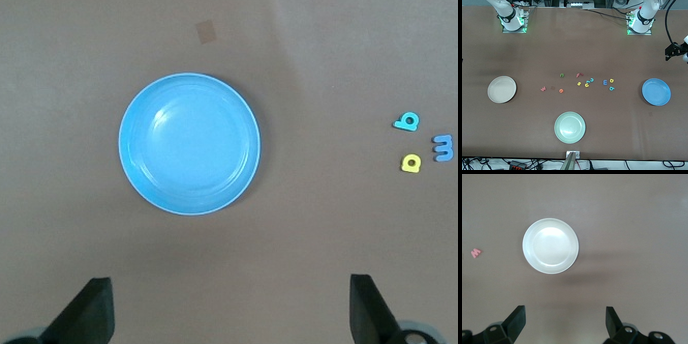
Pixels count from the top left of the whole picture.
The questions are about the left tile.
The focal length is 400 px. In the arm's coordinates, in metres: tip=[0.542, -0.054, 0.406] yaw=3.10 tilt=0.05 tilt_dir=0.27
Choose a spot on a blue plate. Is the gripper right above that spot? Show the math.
Blue plate: at (191, 143)
Spot straight below the gripper: (265, 145)
Error right in the picture ≈ -0.104 m
Error up in the picture ≈ 0.005 m
Picture right, in the arm's axes = (cos(yaw), sin(yaw)) = (cos(3.10), sin(3.10)) = (-0.999, 0.042)
Picture up, in the arm's axes = (-sin(yaw), cos(yaw)) = (-0.042, -0.999)
Move = error right · picture right + error up · picture up = -0.104 · (-0.999, 0.042) + 0.005 · (-0.042, -0.999) = (0.104, -0.009) m
New position = tip + move = (0.542, -0.054) + (0.104, -0.009) = (0.646, -0.063) m
Distance to move = √(0.104² + (-0.009)²) = 0.104 m
Lined up (within 0.02 m)? 0.104 ≥ 0.02, so no
